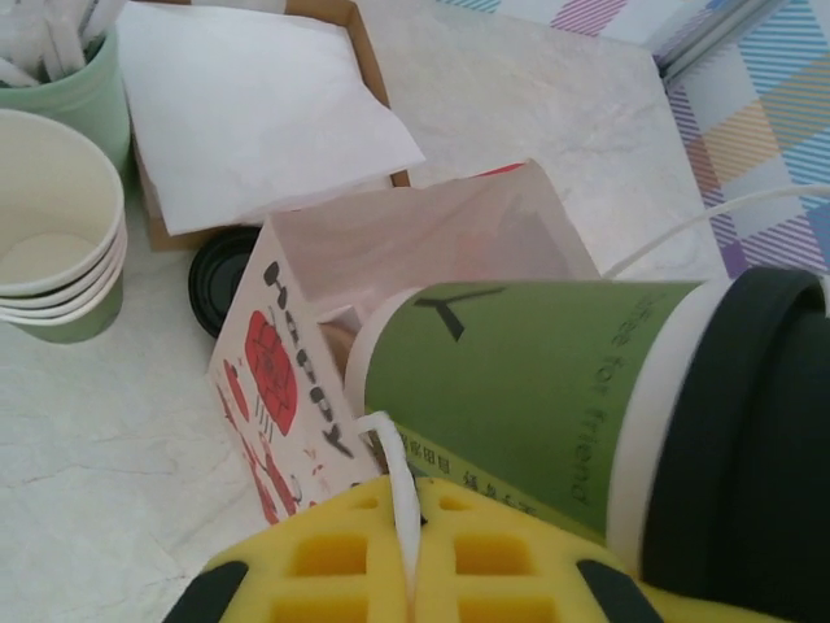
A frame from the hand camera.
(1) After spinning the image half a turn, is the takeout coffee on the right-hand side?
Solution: no
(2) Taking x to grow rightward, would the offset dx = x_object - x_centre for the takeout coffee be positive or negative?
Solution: positive
